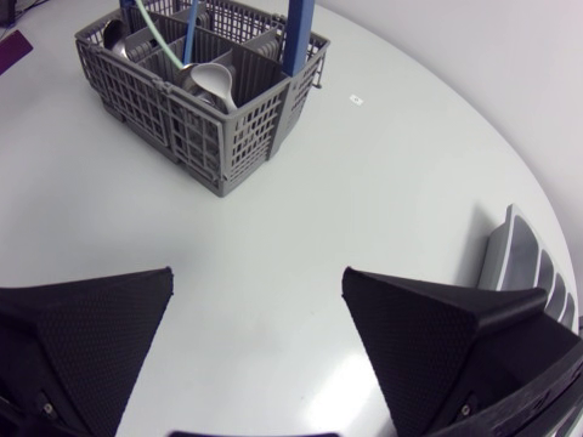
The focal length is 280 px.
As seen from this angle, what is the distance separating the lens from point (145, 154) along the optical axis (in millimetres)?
260

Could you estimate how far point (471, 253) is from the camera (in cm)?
30.9

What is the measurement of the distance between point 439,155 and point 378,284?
361mm

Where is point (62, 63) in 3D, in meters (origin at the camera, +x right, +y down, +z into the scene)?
(-0.378, -0.260, 0.288)

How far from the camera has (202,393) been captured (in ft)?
0.621

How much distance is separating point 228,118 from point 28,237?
255 mm

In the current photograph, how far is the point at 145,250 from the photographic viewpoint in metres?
0.224

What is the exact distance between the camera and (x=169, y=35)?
21.3cm

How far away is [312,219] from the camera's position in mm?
275

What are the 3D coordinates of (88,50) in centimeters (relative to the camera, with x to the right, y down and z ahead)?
(-18.7, -15.8, 17.0)

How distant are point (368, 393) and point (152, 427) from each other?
0.649 feet

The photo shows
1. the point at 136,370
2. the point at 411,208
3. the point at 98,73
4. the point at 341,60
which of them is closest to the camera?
the point at 136,370

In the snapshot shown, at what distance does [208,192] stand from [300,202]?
93 millimetres

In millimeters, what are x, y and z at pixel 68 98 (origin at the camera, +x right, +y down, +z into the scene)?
(-308, -166, 265)

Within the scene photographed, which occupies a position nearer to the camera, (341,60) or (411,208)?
(411,208)

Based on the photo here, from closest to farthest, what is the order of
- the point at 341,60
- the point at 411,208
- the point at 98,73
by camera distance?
the point at 98,73 → the point at 411,208 → the point at 341,60

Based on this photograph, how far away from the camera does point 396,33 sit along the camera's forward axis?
0.471 meters

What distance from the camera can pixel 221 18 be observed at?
24.5cm

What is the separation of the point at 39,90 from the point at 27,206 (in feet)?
0.726

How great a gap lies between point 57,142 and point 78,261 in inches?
6.46

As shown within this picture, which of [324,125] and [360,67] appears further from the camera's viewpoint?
[360,67]

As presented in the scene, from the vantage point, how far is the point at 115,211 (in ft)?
0.756

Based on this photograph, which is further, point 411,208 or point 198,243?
point 411,208
